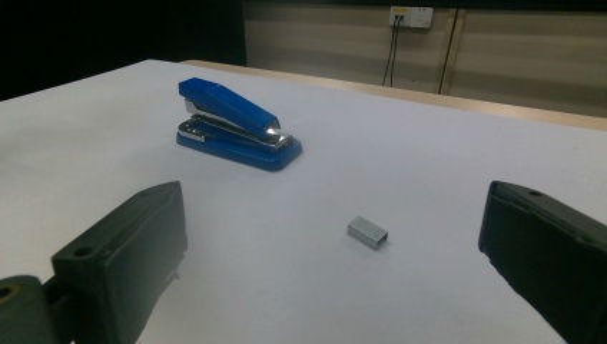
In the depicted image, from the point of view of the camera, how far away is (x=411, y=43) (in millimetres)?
1373

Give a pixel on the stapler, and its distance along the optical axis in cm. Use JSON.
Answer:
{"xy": [235, 123], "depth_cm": 29.2}

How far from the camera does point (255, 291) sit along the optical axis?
0.580ft

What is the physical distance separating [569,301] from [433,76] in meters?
1.52

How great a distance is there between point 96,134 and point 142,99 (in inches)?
4.26

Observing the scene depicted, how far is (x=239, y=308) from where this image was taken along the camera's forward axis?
168 mm

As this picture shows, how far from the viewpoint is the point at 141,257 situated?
0.07m

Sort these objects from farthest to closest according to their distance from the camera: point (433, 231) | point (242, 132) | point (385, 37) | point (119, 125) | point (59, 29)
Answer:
point (385, 37) > point (59, 29) > point (119, 125) > point (242, 132) > point (433, 231)

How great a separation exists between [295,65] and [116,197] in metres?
1.50

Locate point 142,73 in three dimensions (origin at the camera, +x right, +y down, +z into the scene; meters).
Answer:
(-0.288, -0.175, 0.555)

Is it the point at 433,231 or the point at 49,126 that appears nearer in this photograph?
the point at 433,231

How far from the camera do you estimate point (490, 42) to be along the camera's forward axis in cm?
125.4

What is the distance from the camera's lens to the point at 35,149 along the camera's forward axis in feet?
1.08

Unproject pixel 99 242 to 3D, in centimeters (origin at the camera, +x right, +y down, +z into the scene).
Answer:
(-4.0, 1.4, 6.0)

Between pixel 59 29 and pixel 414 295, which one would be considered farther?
pixel 59 29

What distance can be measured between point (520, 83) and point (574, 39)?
0.689 feet

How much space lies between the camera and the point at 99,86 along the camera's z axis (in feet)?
1.65

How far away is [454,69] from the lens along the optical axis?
1358 millimetres
